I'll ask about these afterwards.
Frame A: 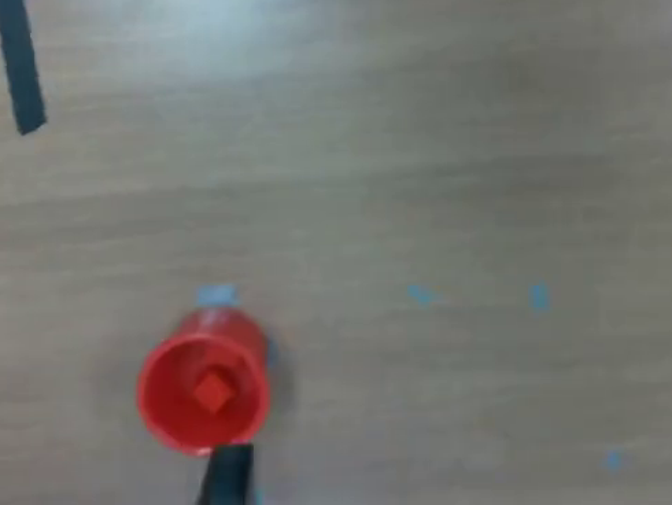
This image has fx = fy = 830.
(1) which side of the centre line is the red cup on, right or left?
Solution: left
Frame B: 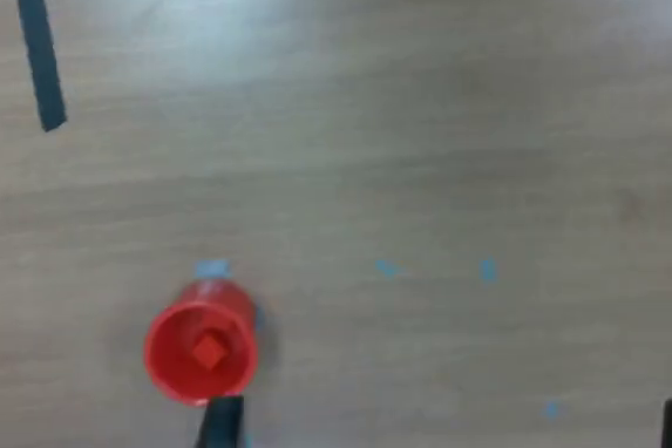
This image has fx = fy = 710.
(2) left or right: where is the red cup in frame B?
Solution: left
